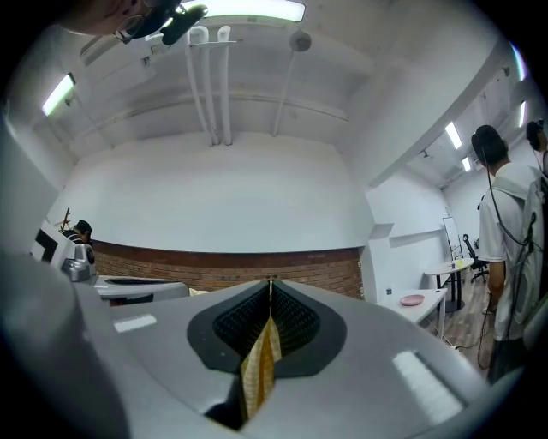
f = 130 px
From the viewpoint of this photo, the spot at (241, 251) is 1120 millimeters away.
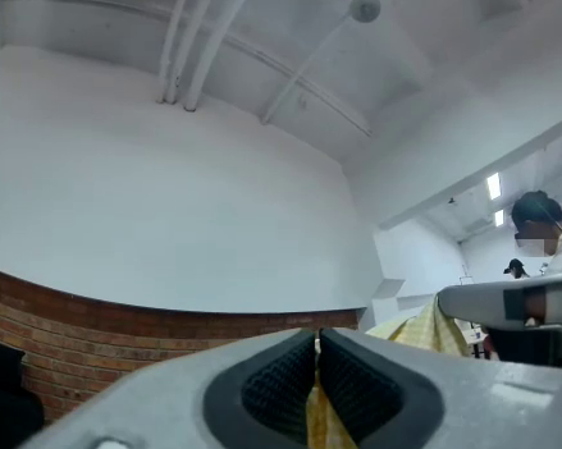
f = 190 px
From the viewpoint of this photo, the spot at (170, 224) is 989 millimeters away.
